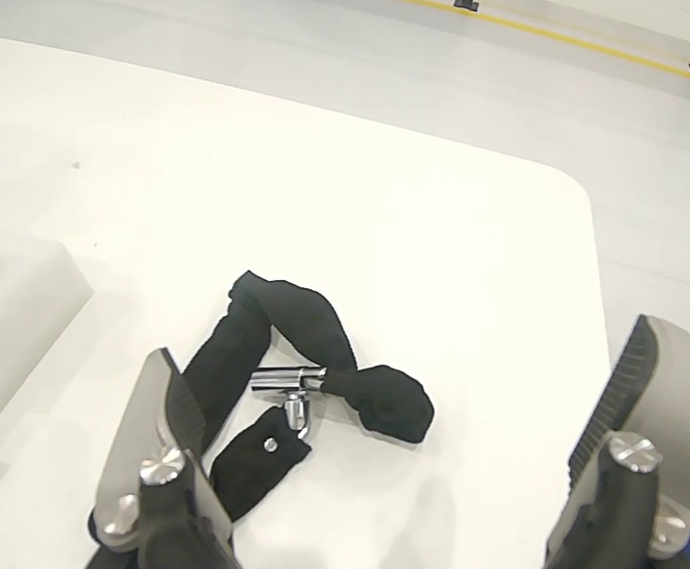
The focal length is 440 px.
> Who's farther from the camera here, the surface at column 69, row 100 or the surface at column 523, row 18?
Probably the surface at column 523, row 18.
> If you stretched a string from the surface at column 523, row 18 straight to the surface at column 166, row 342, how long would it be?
3.1 meters
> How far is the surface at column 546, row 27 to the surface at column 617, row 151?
They're about 1.3 meters apart.
